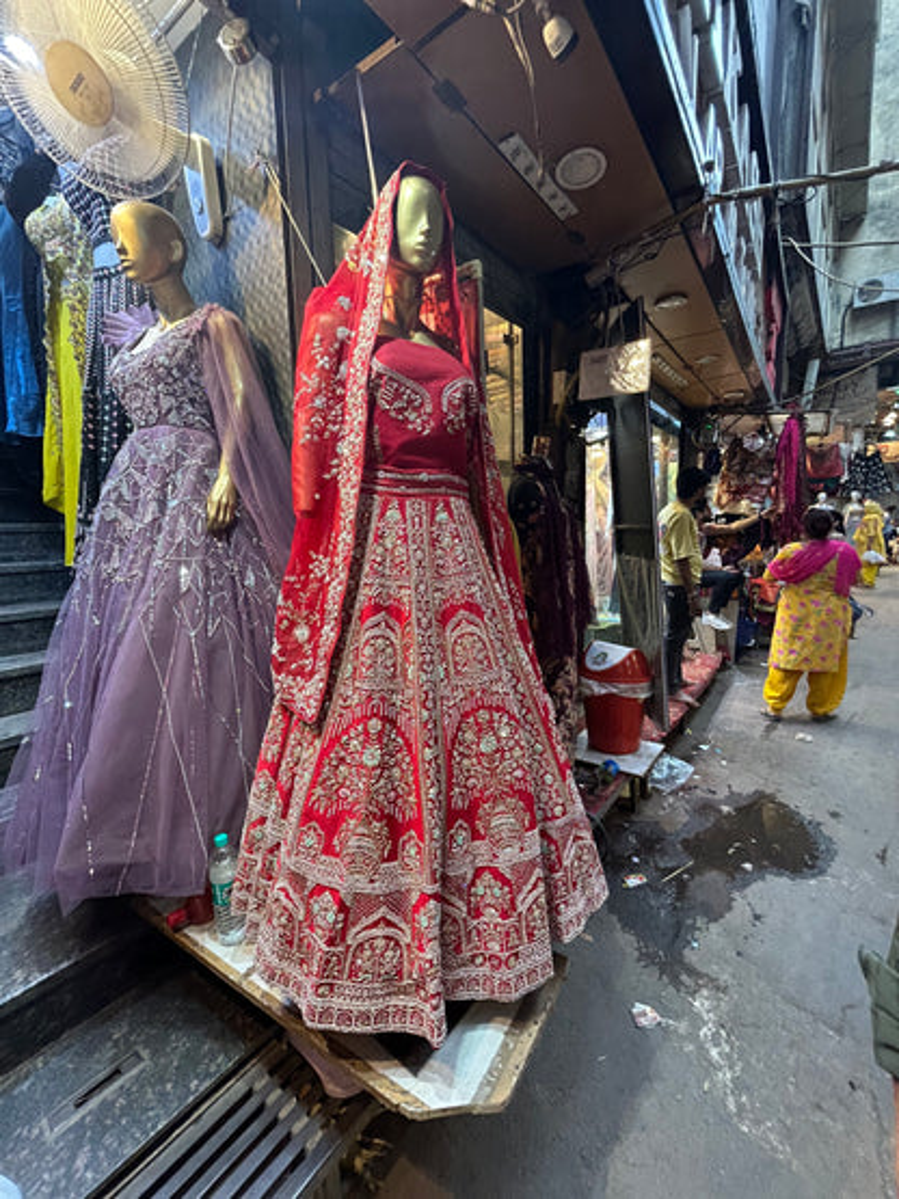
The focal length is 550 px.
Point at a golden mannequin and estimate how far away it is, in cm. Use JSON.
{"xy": [171, 301], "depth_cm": 136.6}
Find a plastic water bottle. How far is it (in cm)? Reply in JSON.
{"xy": [223, 891], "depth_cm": 116.9}
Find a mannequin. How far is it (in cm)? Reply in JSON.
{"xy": [403, 670], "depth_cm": 106.8}
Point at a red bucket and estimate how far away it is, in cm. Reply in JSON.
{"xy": [614, 696], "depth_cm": 236.2}
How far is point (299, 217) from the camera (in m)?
1.434
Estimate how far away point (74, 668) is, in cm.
132.2
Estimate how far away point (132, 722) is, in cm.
120.9
